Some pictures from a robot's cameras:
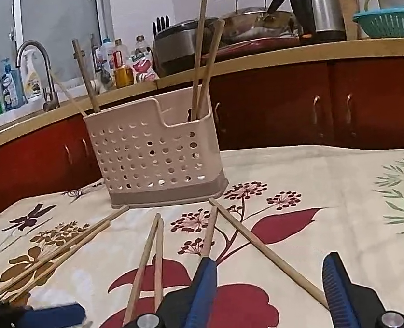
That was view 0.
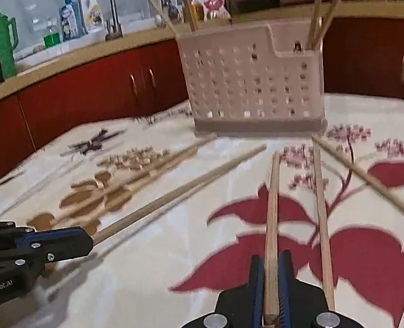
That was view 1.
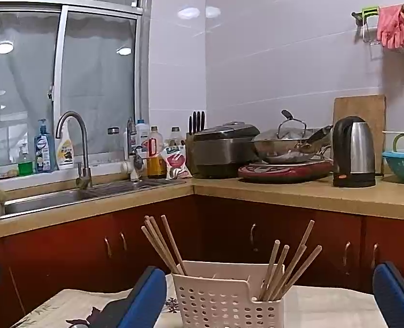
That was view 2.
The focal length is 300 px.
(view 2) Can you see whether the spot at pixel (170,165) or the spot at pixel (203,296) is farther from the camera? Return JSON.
{"estimate": "spot at pixel (170,165)"}
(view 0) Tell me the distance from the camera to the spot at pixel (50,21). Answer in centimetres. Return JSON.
{"estimate_cm": 146.7}
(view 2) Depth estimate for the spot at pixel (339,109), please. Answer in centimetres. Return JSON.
{"estimate_cm": 124.0}
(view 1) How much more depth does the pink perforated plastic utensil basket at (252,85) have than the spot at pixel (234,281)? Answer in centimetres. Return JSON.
{"estimate_cm": 17.1}
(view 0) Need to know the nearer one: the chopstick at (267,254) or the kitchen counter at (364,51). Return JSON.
{"estimate": "chopstick"}
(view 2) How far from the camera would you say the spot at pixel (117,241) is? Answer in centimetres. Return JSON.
{"estimate_cm": 100.8}
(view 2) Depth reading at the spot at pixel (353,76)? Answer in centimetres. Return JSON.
{"estimate_cm": 119.5}
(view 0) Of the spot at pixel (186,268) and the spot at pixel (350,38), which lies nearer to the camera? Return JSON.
{"estimate": "spot at pixel (186,268)"}
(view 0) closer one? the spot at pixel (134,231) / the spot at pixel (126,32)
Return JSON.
{"estimate": "spot at pixel (134,231)"}
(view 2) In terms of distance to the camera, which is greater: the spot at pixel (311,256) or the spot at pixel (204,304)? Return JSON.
{"estimate": "spot at pixel (204,304)"}
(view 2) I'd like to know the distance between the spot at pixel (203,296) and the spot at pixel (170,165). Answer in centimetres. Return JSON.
{"estimate_cm": 104.8}
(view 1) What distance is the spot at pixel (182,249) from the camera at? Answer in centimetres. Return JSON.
{"estimate_cm": 21.9}
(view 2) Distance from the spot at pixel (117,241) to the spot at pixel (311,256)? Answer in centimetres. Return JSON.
{"estimate_cm": 80.1}
